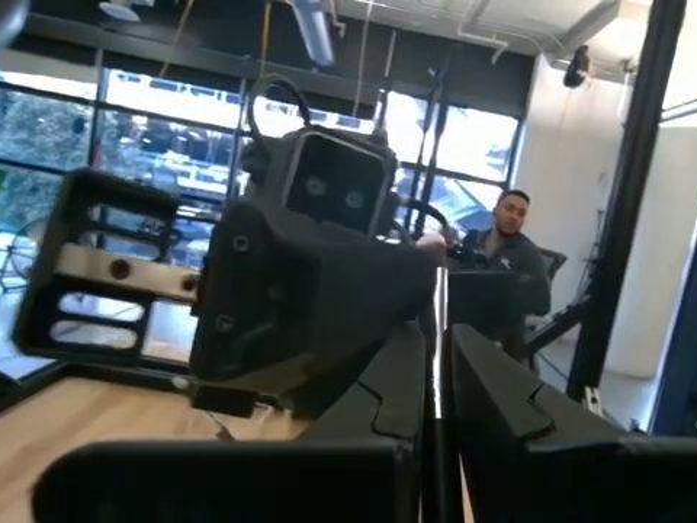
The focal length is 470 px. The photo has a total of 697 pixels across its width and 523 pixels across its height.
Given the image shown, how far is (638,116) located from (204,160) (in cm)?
397.9

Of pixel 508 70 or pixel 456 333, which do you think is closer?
pixel 456 333

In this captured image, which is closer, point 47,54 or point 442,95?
point 442,95

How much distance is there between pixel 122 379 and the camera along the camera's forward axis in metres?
0.708

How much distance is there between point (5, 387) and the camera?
596mm

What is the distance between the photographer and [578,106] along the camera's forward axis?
368.4cm

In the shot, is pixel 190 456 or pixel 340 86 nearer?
pixel 190 456

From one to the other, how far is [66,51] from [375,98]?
2696 millimetres

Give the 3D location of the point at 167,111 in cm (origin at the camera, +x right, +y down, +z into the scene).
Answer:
(-154.0, -129.2, 421.1)

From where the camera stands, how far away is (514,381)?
0.240 ft

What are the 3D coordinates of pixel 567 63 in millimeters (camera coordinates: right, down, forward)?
(1762, -1601, 3631)

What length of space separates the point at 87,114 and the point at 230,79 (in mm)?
1283

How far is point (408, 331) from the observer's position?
0.099 meters

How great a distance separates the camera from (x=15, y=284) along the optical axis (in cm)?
393.2

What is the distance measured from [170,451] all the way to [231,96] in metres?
4.444

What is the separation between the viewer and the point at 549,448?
0.172ft

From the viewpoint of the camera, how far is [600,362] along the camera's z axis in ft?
2.158
